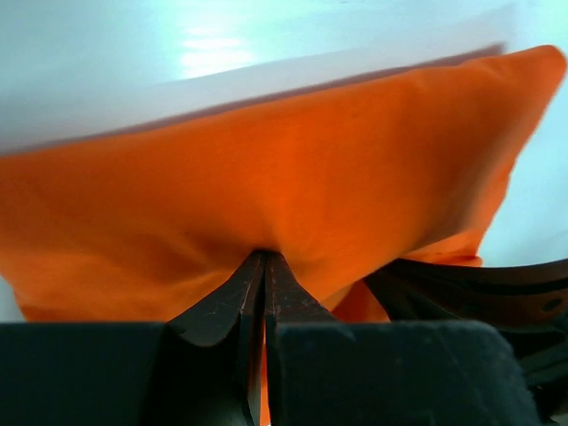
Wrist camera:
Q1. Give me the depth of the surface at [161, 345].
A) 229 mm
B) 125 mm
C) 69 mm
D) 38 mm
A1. D

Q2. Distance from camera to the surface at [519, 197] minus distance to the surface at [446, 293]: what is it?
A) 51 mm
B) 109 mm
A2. B

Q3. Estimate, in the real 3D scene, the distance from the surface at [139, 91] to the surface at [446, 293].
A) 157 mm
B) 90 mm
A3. A

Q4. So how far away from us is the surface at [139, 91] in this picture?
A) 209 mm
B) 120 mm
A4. B

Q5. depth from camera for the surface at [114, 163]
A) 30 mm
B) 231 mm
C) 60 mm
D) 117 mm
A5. D

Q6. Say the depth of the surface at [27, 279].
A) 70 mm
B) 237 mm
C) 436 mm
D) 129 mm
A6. D

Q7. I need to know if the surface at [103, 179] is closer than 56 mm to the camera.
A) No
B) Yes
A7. A

